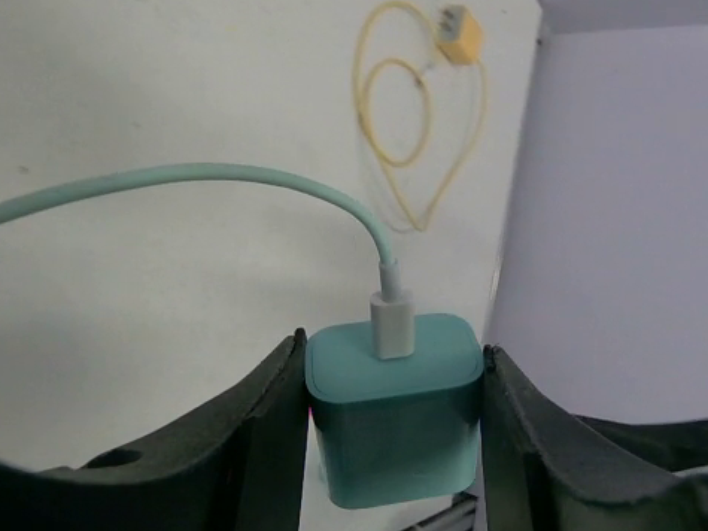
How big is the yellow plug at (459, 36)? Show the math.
Physical size ≈ 5.4 cm
Edge pixels: (459, 6), (459, 64)
Size in pixels = 64 - 6 = 58 px
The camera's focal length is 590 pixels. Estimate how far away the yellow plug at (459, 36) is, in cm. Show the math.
Depth = focal length · physical size / size in pixels = 590 · 5.4 / 58 = 54.9 cm
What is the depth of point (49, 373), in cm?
29.3
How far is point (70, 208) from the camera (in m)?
0.29
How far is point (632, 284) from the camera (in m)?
0.79
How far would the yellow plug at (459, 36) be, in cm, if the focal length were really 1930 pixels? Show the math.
Depth = focal length · physical size / size in pixels = 1930 · 5.4 / 58 = 179.7 cm
